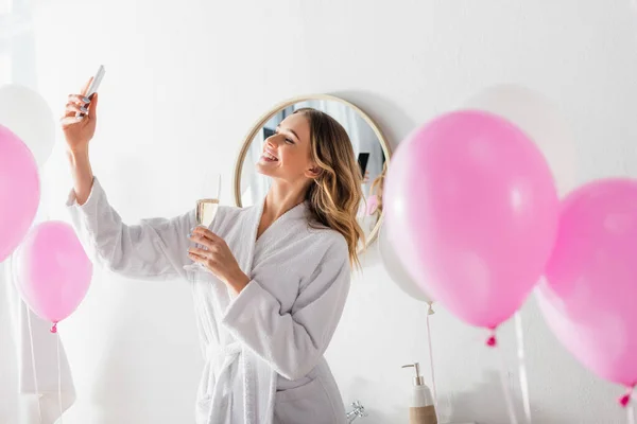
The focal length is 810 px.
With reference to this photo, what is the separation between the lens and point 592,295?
1178mm

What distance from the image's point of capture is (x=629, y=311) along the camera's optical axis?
117 cm

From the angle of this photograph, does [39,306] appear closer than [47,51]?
Yes

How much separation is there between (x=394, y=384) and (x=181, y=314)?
0.80m

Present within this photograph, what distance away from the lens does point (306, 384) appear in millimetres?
1792

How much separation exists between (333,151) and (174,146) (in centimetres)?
89

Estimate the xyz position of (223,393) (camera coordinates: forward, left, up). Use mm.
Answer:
(1773, 209, -401)

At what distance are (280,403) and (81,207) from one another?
0.61 metres

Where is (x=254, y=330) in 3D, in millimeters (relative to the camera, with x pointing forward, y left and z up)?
(1669, 133, -245)

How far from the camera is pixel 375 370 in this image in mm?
2201

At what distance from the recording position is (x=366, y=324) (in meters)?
2.23

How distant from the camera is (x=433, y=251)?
116 centimetres

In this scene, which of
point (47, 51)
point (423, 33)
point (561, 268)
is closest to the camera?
point (561, 268)

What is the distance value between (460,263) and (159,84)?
1.83 metres

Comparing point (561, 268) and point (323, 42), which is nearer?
point (561, 268)

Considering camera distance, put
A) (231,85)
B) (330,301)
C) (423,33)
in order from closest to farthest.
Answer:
(330,301), (423,33), (231,85)

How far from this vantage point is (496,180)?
1.15 meters

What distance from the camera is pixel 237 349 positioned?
1787mm

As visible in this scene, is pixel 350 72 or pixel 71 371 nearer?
pixel 350 72

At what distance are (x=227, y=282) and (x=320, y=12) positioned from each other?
1041 millimetres

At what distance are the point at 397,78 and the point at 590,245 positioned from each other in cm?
112

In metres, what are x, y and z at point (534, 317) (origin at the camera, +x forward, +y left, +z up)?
(1.97, -0.53, -0.26)

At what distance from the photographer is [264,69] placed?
250cm
